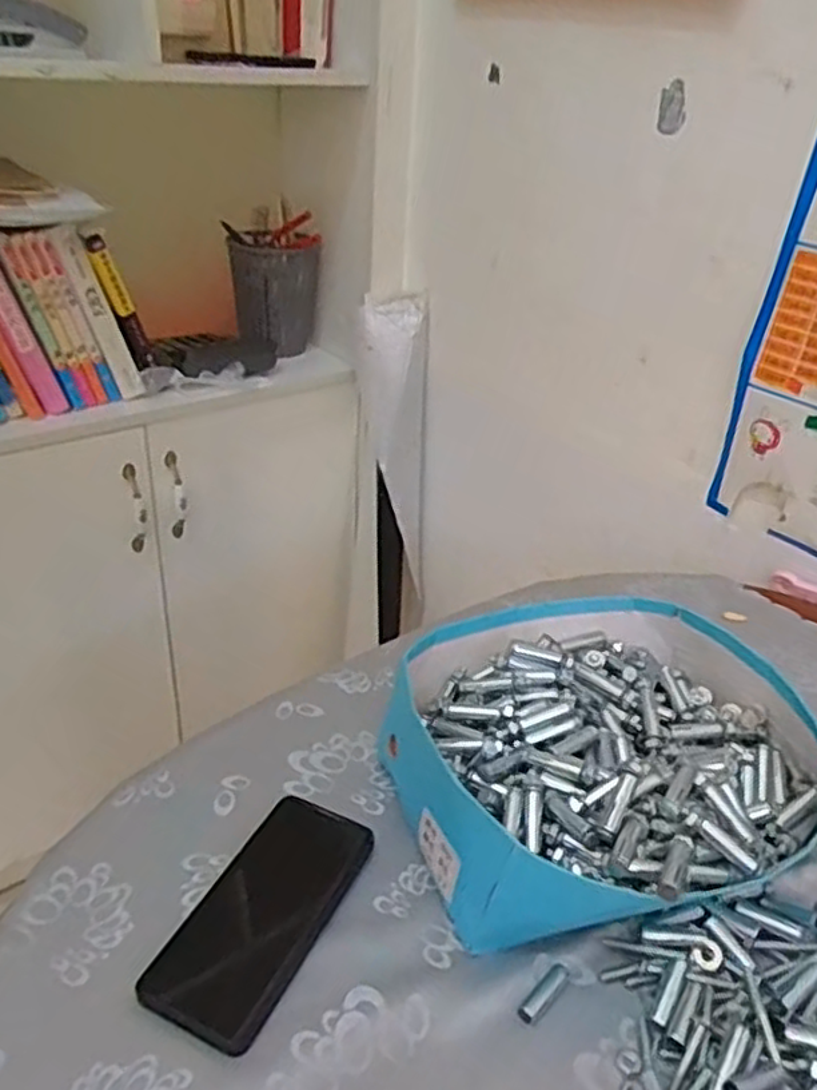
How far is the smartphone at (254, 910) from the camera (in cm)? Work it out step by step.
Opposite edges: (326, 808), (184, 1031)
Physical size parallel to the image plane ≈ 16.9 cm
Apparent size = sqrt((326 - 184)^2 + (1031 - 808)^2) = 264 px
Focal length ≈ 820 px
Depth = focal length * physical size / apparent size = 820 * 16.9 / 264 = 52.5 cm
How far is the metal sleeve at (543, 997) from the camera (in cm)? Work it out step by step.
Opposite edges: (566, 966), (522, 1021)
Physical size parallel to the image plane ≈ 4.2 cm
Apparent size = sqrt((566 - 522)^2 + (1021 - 966)^2) = 70 px
Depth = focal length * physical size / apparent size = 820 * 4.2 / 70 = 49.2 cm
